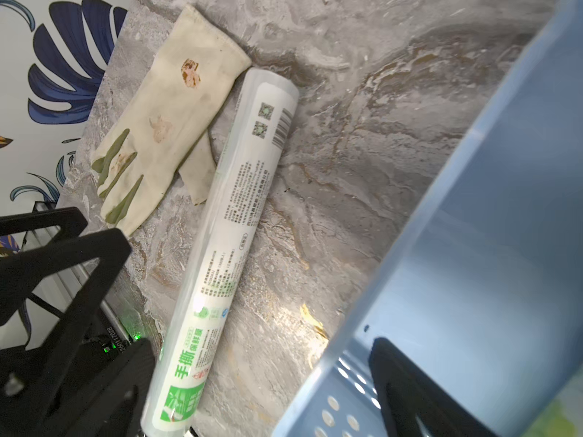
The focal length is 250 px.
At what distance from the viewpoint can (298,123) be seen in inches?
8.64

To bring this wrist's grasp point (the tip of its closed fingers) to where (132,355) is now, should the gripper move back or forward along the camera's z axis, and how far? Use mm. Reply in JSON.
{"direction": "back", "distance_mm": 18}

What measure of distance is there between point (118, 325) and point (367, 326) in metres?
0.287

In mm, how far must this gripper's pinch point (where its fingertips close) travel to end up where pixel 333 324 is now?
113

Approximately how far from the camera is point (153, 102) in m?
0.282

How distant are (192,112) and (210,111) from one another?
2.4 cm

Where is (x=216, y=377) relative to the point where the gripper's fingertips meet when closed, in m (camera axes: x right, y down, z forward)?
(-0.063, 0.093, 0.134)

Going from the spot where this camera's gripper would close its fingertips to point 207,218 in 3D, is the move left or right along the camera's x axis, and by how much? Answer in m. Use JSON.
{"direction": "left", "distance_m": 0.060}

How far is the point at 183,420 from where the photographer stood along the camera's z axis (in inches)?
7.95

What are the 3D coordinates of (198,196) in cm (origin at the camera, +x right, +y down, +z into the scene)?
(-9.8, -2.2, 24.6)

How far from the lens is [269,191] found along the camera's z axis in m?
0.224

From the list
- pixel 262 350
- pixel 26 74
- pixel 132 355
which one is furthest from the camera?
pixel 26 74

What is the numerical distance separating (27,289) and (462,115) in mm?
258

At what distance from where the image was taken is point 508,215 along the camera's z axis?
0.167m

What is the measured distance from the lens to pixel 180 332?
0.634 feet

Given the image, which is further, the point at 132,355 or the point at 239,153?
the point at 239,153

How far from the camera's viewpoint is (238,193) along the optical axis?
0.189m

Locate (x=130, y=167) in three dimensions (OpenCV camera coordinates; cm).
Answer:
(-20.1, -5.9, 28.6)

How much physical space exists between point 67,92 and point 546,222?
58.6cm

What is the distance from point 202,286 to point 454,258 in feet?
0.597

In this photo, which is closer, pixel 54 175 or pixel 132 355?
pixel 132 355

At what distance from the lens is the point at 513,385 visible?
6.35 inches

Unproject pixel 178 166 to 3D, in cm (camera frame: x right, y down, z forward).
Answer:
(-12.6, -5.4, 25.9)

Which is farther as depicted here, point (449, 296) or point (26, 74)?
point (26, 74)

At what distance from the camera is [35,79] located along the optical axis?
32.7cm

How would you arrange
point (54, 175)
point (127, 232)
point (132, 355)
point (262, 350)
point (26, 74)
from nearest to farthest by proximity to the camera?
point (132, 355) < point (262, 350) < point (127, 232) < point (26, 74) < point (54, 175)

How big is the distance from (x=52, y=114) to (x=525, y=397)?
0.617m
